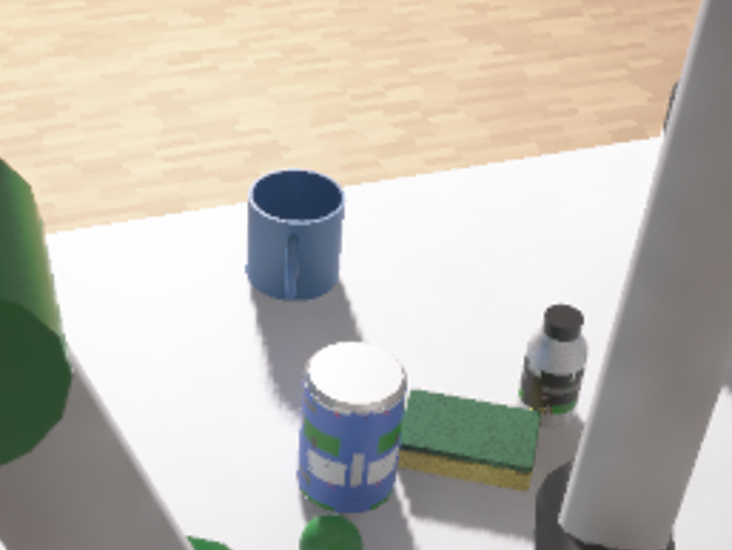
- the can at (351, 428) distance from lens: 107.1 cm.
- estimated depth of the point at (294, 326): 129.9 cm.
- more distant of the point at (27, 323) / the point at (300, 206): The point at (300, 206).
